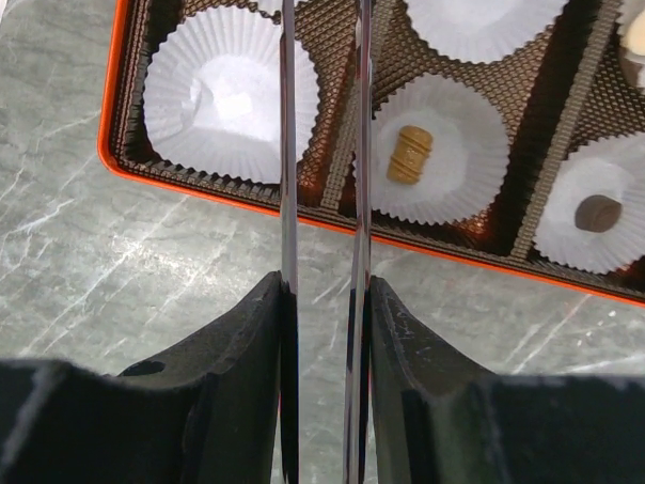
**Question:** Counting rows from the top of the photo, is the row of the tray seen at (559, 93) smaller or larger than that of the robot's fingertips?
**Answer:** smaller

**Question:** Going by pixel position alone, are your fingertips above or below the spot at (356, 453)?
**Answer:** above

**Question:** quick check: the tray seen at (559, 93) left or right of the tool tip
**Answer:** right

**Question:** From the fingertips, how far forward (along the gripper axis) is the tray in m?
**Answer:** 0.121

